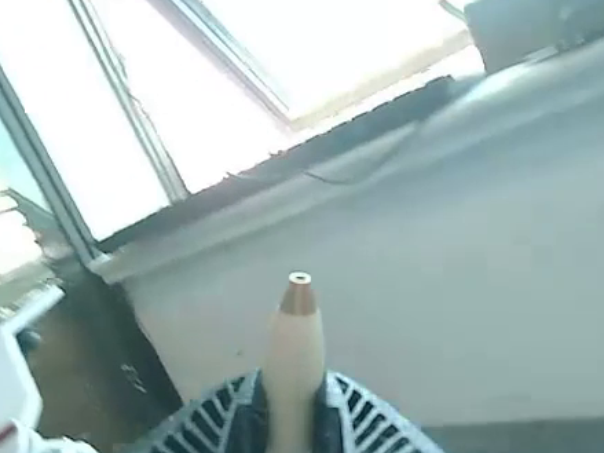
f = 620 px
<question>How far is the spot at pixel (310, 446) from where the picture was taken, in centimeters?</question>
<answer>It's about 12.3 cm away.</answer>
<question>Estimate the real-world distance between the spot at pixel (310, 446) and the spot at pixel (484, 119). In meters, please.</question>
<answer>Close to 0.376 m.</answer>
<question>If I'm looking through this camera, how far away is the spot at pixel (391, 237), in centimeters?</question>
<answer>That's 54.9 cm.</answer>
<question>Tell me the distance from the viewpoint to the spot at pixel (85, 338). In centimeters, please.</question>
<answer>The depth is 75.2 cm.</answer>
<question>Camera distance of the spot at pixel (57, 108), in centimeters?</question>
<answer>Its depth is about 81.5 cm.</answer>
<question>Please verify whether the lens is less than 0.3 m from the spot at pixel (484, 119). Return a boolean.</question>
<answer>false</answer>
